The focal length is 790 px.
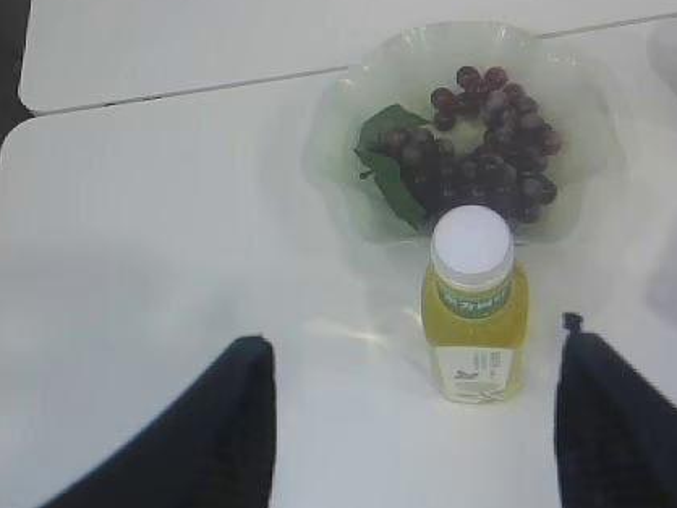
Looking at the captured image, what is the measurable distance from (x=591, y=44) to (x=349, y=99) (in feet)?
0.740

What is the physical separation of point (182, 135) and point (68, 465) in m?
0.277

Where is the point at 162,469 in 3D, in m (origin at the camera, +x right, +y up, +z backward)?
(-0.018, -0.022, -0.085)

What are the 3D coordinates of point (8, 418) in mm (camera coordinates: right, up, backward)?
(-237, -117, -615)

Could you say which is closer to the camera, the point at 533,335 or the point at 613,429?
the point at 613,429

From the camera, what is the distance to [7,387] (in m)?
0.626

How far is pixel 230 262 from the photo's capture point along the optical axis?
2.093 feet

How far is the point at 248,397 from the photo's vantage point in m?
0.103

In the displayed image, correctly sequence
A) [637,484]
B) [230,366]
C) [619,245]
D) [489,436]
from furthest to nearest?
[619,245] > [489,436] > [230,366] > [637,484]

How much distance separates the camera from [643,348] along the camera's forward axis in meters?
0.551

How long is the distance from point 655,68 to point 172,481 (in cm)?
65.9

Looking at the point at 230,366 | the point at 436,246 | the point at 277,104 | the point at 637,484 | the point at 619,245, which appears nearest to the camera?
the point at 637,484

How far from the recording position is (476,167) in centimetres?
56.2

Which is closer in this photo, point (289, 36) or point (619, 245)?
point (619, 245)

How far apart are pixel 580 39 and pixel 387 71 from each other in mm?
181

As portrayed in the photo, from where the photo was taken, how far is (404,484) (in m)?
0.543

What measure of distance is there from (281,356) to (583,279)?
230 mm

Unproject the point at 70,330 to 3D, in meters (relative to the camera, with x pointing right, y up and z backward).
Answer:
(-0.203, -0.057, -0.637)

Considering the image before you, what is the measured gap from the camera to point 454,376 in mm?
500

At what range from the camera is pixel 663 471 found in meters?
0.081

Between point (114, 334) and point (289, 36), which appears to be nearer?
point (114, 334)

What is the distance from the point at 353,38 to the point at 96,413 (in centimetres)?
38.0

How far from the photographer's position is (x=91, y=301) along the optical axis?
64.4 cm
